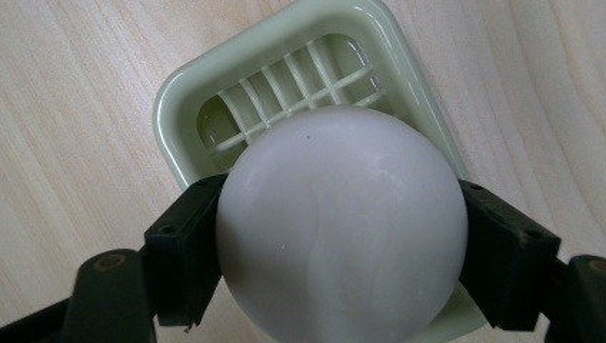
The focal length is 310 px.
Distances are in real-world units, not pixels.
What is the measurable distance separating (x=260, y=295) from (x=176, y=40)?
0.356 ft

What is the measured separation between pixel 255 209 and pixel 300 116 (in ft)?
0.078

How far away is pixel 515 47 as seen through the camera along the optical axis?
0.119 metres

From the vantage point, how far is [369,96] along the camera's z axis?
11.1 centimetres

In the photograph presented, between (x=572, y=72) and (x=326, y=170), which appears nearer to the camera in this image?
(x=326, y=170)

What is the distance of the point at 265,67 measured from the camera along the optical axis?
10.4cm

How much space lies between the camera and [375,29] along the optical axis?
9.1cm

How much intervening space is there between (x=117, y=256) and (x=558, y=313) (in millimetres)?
92

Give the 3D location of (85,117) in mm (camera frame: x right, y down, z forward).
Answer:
(-95, -23, 135)

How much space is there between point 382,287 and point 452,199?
26mm

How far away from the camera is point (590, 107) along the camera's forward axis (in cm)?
12.1

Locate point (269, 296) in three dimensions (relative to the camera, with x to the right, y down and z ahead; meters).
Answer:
(-0.008, 0.029, 0.071)

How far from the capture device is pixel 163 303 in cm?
6.9

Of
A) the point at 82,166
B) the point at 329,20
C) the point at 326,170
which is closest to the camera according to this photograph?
the point at 326,170

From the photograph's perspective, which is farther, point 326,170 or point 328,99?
point 328,99

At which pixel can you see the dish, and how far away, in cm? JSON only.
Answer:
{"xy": [215, 93], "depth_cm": 10.4}

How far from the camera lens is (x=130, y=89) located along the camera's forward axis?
0.434 ft

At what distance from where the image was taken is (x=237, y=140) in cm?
11.7

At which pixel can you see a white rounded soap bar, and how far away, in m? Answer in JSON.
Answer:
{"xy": [342, 227], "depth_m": 0.066}
